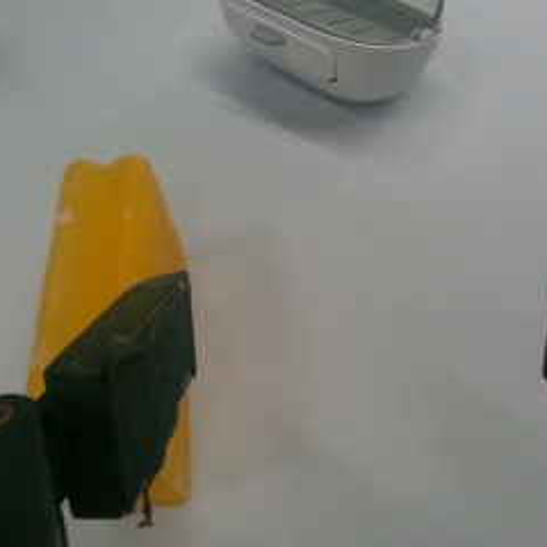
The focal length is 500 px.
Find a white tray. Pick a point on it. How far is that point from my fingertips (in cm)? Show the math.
Where the fingertips would meet: at (366, 302), depth ~ 11.2 cm
White tray: at (336, 44), depth ~ 23.7 cm
Ahead = object depth - fingertip depth = 23.7 - 11.2 = 12.5 cm
Right of the fingertips ~ -0.5 cm
Down from the fingertips ~ -11.6 cm
Straight-line distance = sqrt(ahead**2 + right**2 + down**2) = sqrt(12.5**2 + (-0.5)**2 + (-11.6)**2) = 17.1 cm
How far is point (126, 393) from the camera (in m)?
0.07
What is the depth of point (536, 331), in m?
0.21
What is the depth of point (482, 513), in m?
0.17
